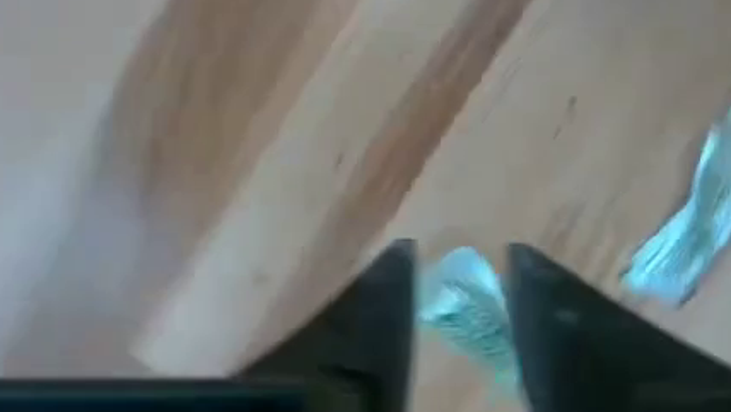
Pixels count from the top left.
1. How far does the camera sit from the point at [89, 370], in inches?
6.8 inches
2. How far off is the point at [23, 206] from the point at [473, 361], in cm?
14.6 centimetres
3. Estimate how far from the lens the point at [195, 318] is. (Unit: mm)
174 millimetres
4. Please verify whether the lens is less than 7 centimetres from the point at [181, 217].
nope
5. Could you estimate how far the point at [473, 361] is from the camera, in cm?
19.2 centimetres
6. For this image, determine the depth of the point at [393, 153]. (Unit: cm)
17.1 centimetres
